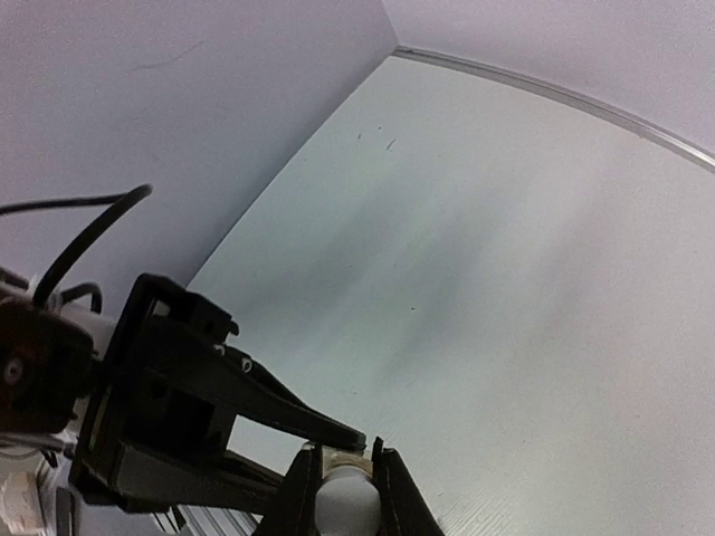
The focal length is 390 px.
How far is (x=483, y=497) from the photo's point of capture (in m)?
0.322

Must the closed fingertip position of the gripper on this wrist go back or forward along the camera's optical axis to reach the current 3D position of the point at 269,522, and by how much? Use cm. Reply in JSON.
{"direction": "back", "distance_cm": 3.4}

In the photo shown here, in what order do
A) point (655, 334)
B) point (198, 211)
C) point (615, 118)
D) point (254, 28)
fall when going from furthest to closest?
point (198, 211)
point (254, 28)
point (615, 118)
point (655, 334)

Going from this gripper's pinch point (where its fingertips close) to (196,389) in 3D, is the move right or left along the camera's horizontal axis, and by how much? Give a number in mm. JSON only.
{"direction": "left", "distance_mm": 55}

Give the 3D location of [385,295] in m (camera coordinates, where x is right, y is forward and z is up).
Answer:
(0.044, 0.461, -0.032)

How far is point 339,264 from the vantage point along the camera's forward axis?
0.507 m

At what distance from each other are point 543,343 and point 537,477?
139 millimetres

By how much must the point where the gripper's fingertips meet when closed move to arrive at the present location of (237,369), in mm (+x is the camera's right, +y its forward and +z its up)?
(-41, 33, 17)

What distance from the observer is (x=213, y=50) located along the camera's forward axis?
1.525ft

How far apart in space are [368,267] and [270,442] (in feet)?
0.832

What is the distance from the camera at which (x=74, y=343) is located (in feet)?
0.298

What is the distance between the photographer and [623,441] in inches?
11.24

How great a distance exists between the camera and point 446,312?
0.423m

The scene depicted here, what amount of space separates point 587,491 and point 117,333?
403mm

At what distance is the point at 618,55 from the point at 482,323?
400 millimetres

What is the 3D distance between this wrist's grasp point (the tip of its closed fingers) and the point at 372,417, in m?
0.331

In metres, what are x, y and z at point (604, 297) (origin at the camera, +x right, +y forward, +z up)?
(0.275, 0.352, -0.031)

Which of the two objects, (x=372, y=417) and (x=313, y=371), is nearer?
(x=372, y=417)

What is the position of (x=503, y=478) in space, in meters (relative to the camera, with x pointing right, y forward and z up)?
(0.152, 0.322, -0.208)

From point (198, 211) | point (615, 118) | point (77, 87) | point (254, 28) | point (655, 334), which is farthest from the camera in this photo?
point (198, 211)

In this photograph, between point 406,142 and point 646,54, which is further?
point 406,142

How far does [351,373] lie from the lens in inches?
17.19

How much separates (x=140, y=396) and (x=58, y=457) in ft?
2.585

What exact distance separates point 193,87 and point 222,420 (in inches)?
19.14

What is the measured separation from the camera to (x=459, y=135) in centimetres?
51.7

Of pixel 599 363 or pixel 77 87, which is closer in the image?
pixel 599 363

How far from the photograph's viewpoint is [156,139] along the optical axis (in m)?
0.478
